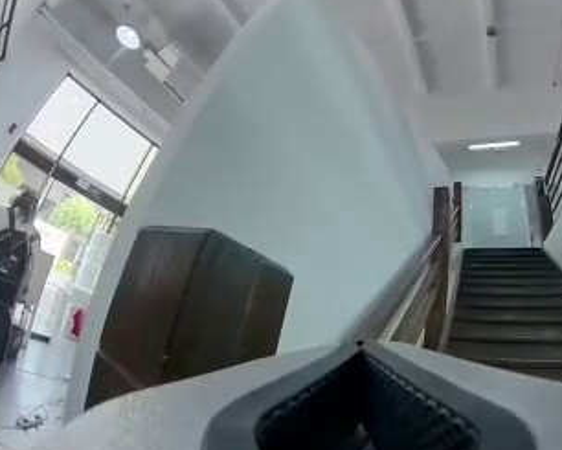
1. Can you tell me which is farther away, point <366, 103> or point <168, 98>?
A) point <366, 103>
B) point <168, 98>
B)
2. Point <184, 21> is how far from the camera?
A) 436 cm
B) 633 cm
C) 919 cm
A)
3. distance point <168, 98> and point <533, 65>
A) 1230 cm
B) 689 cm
B)
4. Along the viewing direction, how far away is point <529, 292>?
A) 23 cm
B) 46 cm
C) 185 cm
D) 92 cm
C)
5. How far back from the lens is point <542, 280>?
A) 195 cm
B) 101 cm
A)
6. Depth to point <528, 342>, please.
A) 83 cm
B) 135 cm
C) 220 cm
B)
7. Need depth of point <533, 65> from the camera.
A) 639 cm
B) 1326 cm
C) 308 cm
C)
